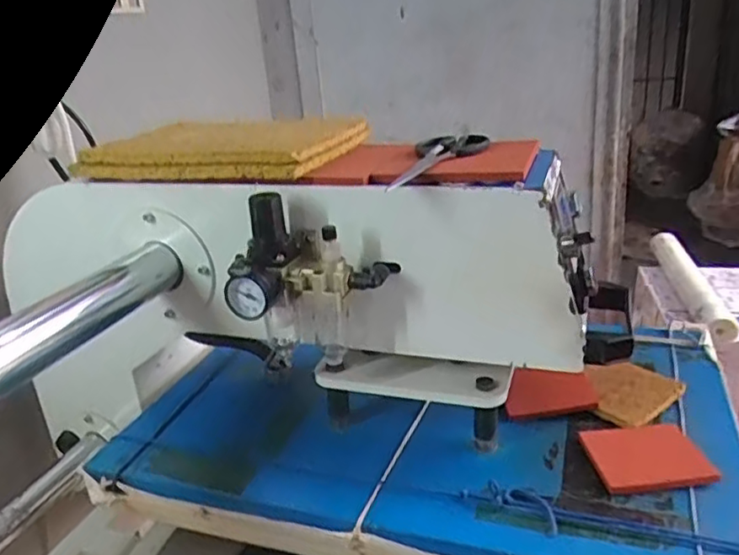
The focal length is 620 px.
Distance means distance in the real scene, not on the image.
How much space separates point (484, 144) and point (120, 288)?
1.324ft

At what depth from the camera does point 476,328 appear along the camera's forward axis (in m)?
0.553

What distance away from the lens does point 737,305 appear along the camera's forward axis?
1.776m

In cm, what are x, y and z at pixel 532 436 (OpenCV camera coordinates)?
(15.9, 15.6, 61.1)

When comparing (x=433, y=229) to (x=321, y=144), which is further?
(x=321, y=144)

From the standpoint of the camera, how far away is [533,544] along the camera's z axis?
485 mm

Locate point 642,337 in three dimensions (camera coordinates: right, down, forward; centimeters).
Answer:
(33.5, 7.4, 76.5)

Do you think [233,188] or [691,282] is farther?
[691,282]

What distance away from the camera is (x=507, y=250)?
510 mm

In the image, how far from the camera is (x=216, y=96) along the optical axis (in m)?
1.509

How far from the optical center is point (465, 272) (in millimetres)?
535

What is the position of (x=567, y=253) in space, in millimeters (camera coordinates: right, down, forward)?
(165, -20, 521)

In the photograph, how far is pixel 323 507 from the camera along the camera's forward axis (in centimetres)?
54.6

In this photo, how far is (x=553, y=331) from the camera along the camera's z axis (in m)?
0.532

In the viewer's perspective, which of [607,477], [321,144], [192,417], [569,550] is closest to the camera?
[569,550]

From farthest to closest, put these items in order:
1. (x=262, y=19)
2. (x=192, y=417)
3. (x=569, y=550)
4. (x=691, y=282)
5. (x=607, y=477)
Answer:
(x=691, y=282) > (x=262, y=19) > (x=192, y=417) > (x=607, y=477) > (x=569, y=550)

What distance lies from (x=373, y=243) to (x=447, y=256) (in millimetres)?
67

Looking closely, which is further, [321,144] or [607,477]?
[321,144]

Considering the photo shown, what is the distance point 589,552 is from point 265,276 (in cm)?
33.8

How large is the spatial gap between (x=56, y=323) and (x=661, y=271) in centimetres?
169.8

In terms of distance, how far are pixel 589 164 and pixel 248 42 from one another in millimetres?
921

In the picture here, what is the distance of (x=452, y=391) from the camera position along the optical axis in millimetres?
573

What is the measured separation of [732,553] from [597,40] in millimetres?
1108
